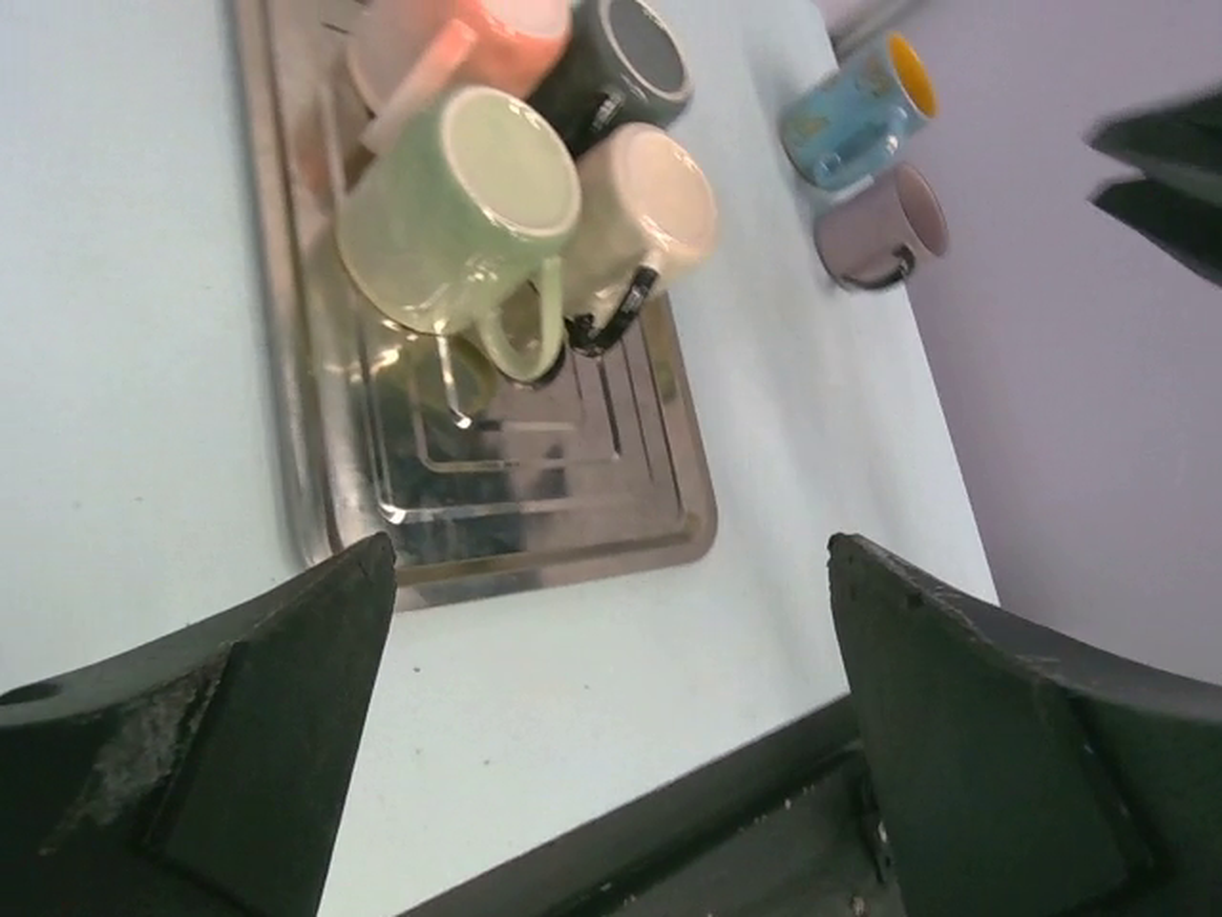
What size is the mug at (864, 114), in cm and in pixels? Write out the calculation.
True size ≈ 14.0 cm
Edge pixels: (798, 168), (925, 66)
Size in pixels = √((925 − 798)² + (168 − 66)²) = 163 px
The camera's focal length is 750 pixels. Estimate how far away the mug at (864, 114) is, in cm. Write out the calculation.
Distance = focal length × true size ÷ size in pixels = 750 × 14.0 ÷ 163 = 64.4 cm
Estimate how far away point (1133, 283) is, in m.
0.705
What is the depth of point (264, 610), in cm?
10.6
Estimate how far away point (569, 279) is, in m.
0.414
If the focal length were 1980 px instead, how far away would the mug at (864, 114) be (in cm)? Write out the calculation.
Distance = focal length × true size ÷ size in pixels = 1980 × 14.0 ÷ 163 = 170.1 cm
